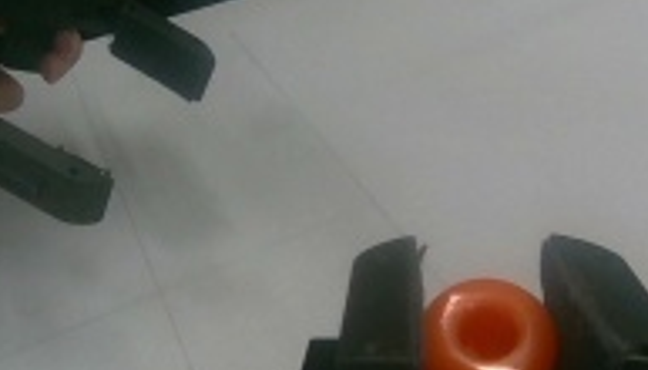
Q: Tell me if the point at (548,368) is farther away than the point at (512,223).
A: no
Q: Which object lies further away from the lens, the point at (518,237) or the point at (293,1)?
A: Farther: the point at (293,1)
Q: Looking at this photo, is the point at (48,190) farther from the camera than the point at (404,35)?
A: no
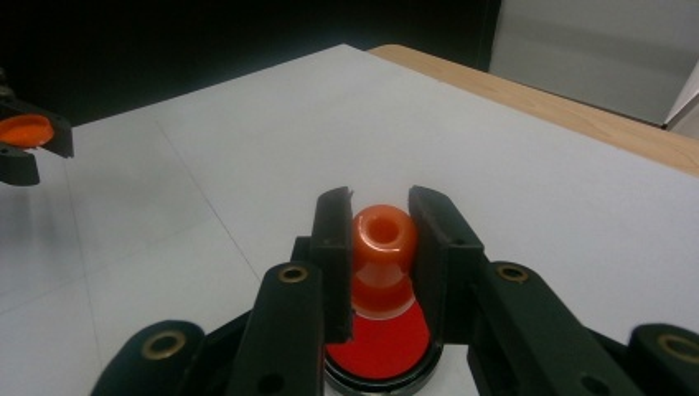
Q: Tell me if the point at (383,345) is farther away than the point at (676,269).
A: no
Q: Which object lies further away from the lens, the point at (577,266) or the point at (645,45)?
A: Farther: the point at (645,45)
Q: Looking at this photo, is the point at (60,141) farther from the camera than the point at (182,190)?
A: no
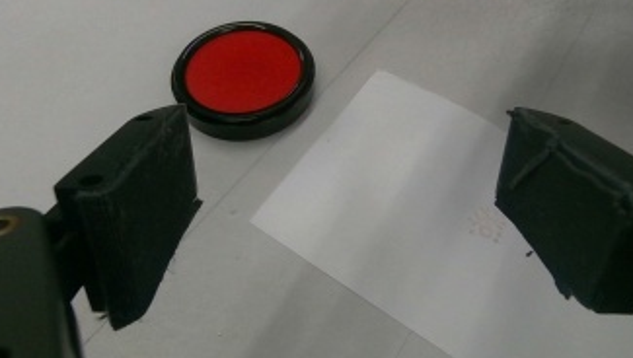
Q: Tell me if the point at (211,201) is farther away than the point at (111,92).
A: no
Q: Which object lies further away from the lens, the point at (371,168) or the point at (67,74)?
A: Farther: the point at (67,74)
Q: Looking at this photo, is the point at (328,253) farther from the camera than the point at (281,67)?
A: no
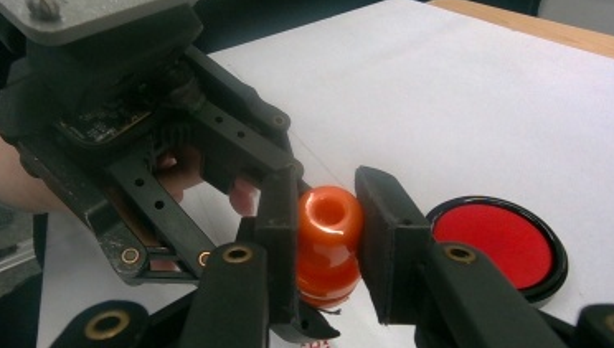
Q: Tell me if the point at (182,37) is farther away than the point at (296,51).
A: no
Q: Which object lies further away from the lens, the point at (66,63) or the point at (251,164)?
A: Farther: the point at (251,164)
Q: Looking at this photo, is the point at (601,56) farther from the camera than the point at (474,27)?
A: no
